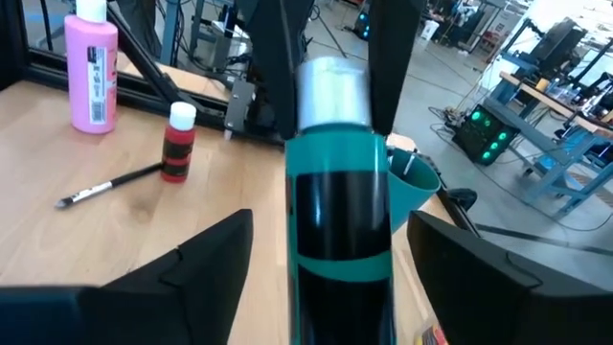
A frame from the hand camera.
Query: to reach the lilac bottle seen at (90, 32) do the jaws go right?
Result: no
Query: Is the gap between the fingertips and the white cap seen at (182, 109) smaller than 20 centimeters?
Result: no
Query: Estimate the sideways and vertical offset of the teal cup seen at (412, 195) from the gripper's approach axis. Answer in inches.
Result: right 4.4 and down 3.8
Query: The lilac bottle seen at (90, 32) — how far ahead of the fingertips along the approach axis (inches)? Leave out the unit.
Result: 10.6
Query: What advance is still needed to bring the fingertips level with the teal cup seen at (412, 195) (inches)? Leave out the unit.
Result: 8.9
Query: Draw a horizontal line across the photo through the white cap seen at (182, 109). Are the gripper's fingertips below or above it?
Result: below
